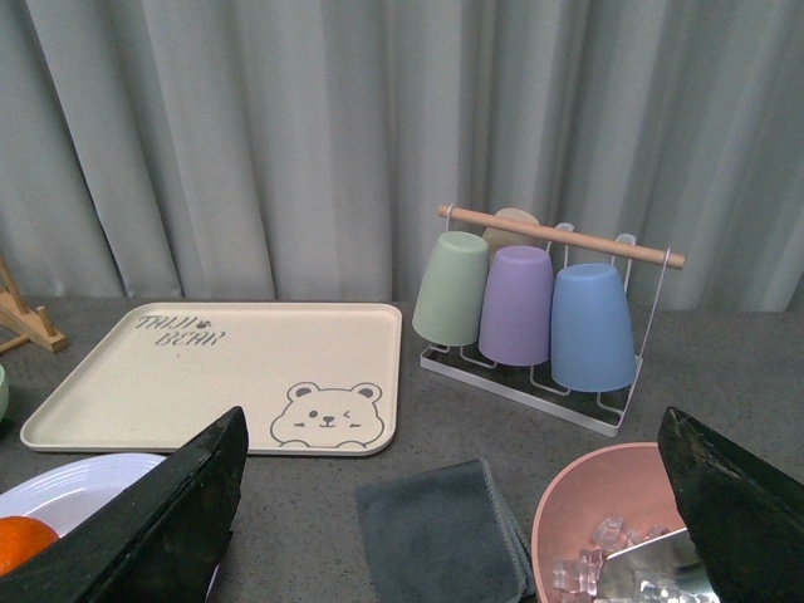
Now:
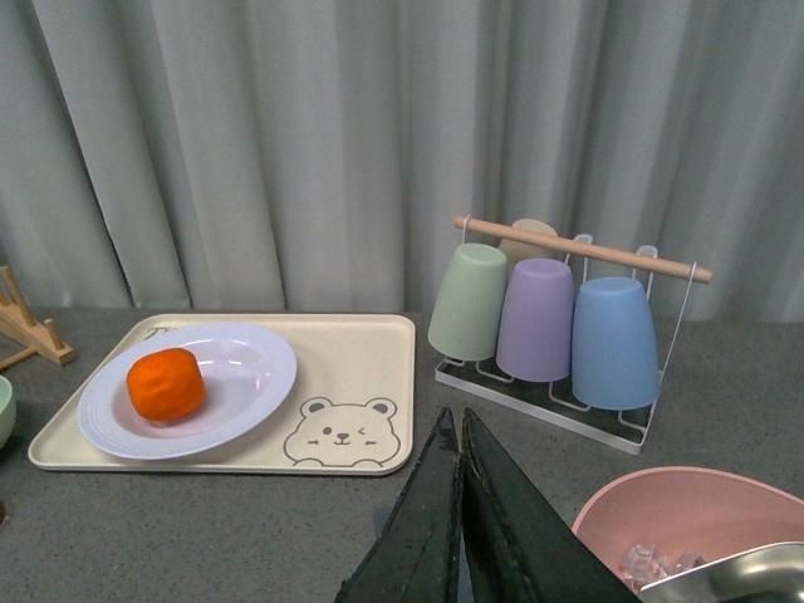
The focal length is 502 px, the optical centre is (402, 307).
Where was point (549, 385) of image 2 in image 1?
[530, 369]
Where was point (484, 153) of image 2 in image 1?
[469, 144]
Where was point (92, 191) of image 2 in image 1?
[83, 181]
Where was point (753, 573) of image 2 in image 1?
hidden
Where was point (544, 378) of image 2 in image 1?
[524, 362]
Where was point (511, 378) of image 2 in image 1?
[494, 364]
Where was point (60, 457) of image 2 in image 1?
[52, 439]
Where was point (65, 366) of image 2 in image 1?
[58, 352]
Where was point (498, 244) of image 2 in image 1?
[482, 232]
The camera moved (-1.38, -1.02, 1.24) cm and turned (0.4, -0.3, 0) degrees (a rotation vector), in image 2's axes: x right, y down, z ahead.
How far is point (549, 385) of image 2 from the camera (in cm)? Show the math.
Match in image 1: (530, 369)
Lens distortion: small
Without the rotation = (530, 369) rotated by (-0.4, 0.3, 0) degrees = (533, 373)
Parallax in x = 533 - 549 = -16 px
Pixels from centre = 533 - 402 = 131 px
Depth = (focal length × move right - pixels from centre × move ahead) / parallax = (502 × (-1.38) - 131 × 1.24) / (-16) = (-692.76 - 162.44) / (-16) = -855.2 / (-16) = 53.5 cm
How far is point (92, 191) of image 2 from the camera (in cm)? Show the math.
Match in image 1: (83, 181)
Lens distortion: small
Without the rotation = (83, 181) rotated by (-0.4, 0.3, 0) degrees = (87, 185)
Parallax in y = 185 - 191 = -6 px, too small to triangulate
Depth by eye ≈ 66.0 cm
